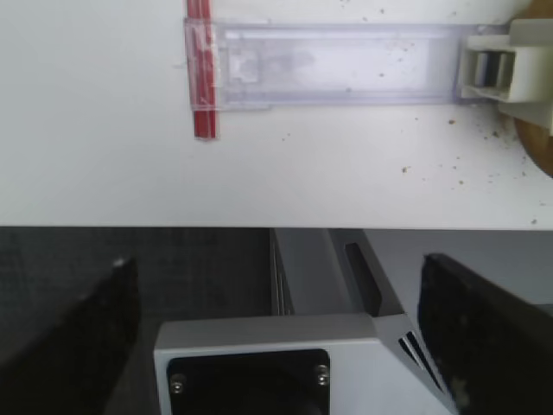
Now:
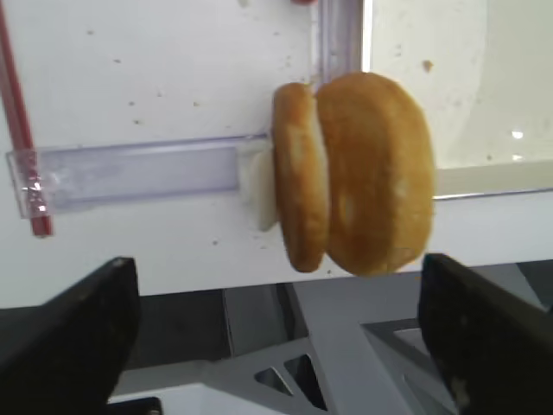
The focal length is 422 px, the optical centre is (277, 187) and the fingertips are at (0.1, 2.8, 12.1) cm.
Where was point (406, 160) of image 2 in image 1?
out of view
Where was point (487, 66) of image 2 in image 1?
out of view
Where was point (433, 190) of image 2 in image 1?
out of view
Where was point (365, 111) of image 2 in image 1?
out of view
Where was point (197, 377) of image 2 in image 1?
[369, 332]
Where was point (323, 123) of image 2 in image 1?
out of view
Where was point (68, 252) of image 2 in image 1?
[232, 163]
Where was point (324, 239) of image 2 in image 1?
out of view
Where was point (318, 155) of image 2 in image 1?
out of view
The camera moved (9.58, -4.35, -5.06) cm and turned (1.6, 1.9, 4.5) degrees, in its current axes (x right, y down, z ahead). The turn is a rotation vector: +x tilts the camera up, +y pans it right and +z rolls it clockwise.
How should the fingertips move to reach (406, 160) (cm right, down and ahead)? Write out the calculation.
Same point in image 1: out of view, so can't triangulate
Estimated depth ≈ 15.8 cm
Right of the camera = (x - centre x) · depth / focal length = (406 - 277) · 15.8 / 422 = 4.8 cm
Down from the camera = (y - centre y) · depth / focal length = (160 - 187) · 15.8 / 422 = -1.0 cm
From the fingertips = (right, down, depth) - fingertips = (4.8, -1.0, 15.8) - (0.1, 2.8, 12.1) = (4.7, -3.8, 3.7) cm
Between the fingers? no
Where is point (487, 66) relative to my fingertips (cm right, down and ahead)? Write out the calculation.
Same point in image 1: out of view, so can't triangulate
Estimated depth ≈ 23.8 cm
Right of the camera = (x - centre x) · depth / focal length = (487 - 277) · 23.8 / 422 = 11.8 cm
Down from the camera = (y - centre y) · depth / focal length = (66 - 187) · 23.8 / 422 = -6.8 cm
From the fingertips = (right, down, depth) - fingertips = (11.8, -6.8, 23.8) - (0.1, 2.8, 12.1) = (11.7, -9.6, 11.7) cm
Between the fingers? no
